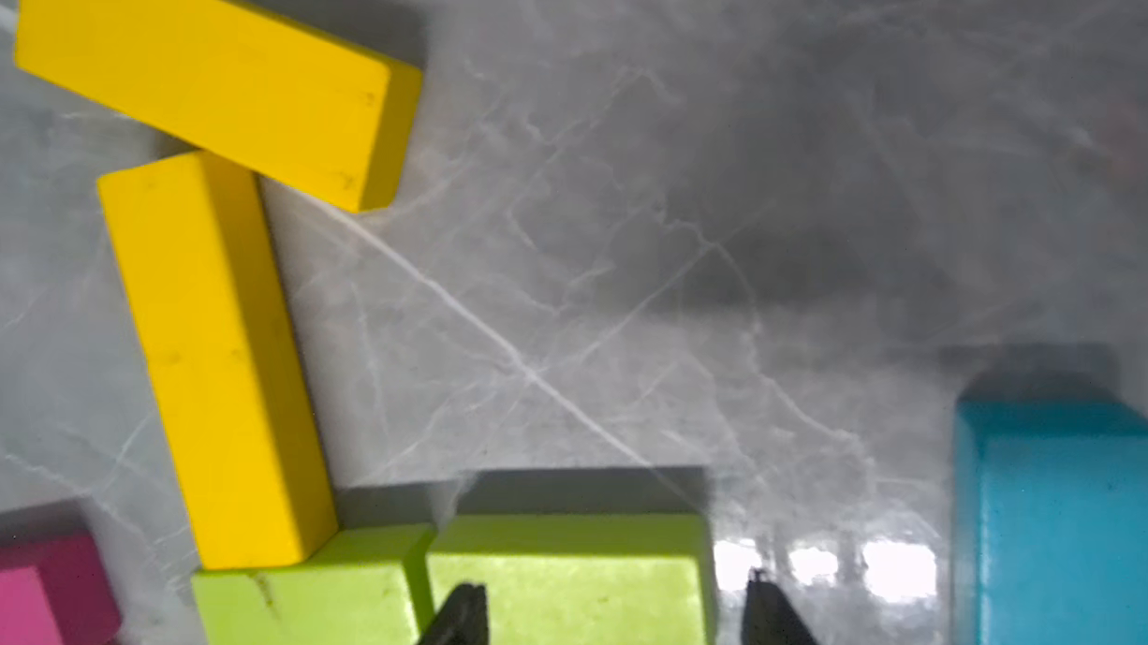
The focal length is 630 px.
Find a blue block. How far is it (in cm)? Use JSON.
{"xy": [1059, 587], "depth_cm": 11.1}
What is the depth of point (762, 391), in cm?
13.2
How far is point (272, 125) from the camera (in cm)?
13.2
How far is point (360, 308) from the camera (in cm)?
14.9
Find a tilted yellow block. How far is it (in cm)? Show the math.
Position in the image: (214, 70)
Edges: (19, 0), (406, 148)
Span in the image = sqrt((406 - 19)**2 + (148 - 0)**2) = 414 px
Actual span ~ 9.4 cm
Distance = focal length * actual span / span in the image = 630 * 9.4 / 414 = 14.3 cm
